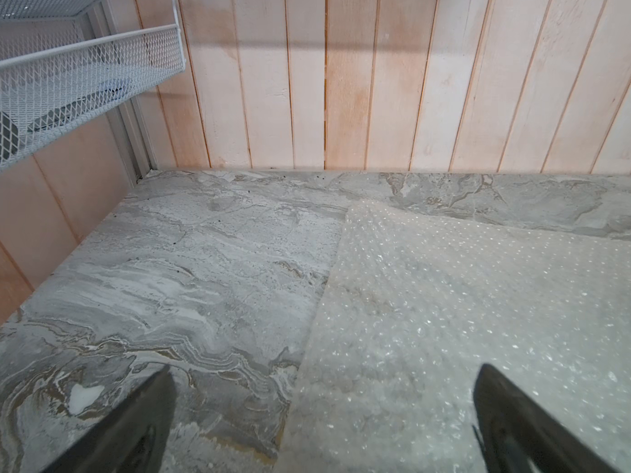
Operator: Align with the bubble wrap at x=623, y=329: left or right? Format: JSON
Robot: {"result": "right"}
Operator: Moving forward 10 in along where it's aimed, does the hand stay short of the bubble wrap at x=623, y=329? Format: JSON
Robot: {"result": false}
